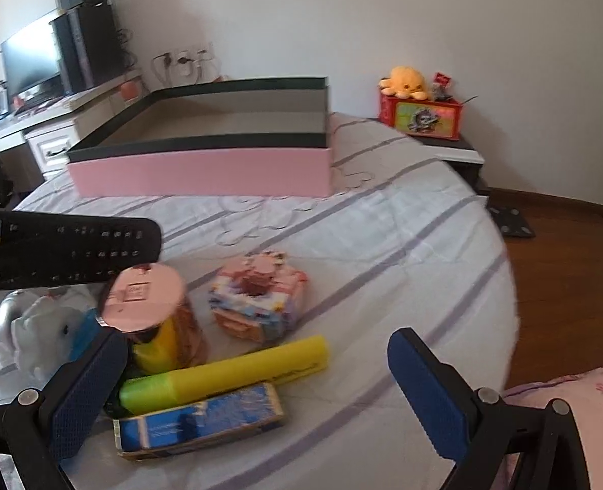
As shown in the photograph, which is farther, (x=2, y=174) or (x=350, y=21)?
(x=2, y=174)

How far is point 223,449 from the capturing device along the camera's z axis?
4.58 inches

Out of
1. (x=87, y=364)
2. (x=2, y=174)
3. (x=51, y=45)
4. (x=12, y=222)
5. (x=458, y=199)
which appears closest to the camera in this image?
(x=87, y=364)

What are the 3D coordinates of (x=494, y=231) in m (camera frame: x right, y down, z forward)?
(0.168, -0.011, 0.233)

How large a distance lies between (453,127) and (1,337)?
1.410 m

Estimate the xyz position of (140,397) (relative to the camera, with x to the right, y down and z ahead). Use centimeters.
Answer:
(-7.3, 7.3, 12.0)

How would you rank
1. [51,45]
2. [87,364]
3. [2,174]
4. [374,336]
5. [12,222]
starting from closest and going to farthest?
1. [87,364]
2. [12,222]
3. [374,336]
4. [51,45]
5. [2,174]

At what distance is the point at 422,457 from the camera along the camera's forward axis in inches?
4.43

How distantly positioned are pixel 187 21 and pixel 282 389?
57.65 inches

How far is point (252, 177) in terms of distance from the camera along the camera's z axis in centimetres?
26.5

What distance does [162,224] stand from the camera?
24.9 cm

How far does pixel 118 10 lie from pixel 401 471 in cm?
170.2

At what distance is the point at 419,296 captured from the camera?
0.184 meters

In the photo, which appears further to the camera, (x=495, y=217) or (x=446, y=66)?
(x=495, y=217)

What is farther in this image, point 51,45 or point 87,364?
point 51,45

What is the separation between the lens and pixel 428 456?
113 mm

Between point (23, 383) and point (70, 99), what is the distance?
3.778 ft

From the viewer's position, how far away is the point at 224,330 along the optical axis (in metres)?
0.169

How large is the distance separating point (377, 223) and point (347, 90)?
48.50 inches

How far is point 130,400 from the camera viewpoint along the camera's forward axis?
0.390 ft

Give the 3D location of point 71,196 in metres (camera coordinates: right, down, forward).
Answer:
(-0.270, -0.058, 0.294)

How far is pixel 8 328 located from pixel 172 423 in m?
0.121

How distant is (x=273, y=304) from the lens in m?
0.158
